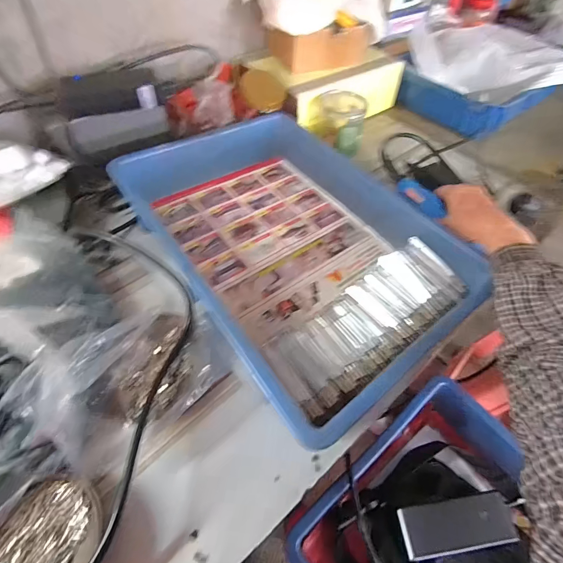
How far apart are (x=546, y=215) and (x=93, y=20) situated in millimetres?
773

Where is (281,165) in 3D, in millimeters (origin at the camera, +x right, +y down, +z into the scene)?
(2, -204, 569)

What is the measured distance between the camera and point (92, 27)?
18.88 inches

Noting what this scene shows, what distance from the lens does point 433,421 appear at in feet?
1.560

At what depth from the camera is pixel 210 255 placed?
0.453 metres

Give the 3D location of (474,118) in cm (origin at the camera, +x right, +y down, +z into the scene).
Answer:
(37.7, -31.7, 60.4)

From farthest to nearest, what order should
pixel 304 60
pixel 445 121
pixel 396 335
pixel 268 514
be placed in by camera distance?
1. pixel 445 121
2. pixel 304 60
3. pixel 396 335
4. pixel 268 514

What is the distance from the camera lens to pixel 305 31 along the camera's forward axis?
1.760 feet

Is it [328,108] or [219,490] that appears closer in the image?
[219,490]

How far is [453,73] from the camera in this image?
25.49 inches

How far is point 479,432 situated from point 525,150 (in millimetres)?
562

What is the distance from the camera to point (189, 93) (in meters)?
0.574

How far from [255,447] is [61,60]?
0.559m

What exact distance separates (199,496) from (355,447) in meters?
0.186

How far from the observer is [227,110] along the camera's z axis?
1.740 ft

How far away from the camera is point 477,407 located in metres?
0.426

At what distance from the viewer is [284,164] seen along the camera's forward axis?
57.1 centimetres

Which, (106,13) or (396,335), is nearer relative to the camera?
(396,335)

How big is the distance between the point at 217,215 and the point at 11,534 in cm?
38.2

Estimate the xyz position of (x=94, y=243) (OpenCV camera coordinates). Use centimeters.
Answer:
(-25.2, -5.2, 46.6)

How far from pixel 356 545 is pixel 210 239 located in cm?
42.0

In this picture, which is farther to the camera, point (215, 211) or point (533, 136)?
point (533, 136)

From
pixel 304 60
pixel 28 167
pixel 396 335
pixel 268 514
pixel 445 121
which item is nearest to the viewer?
pixel 268 514
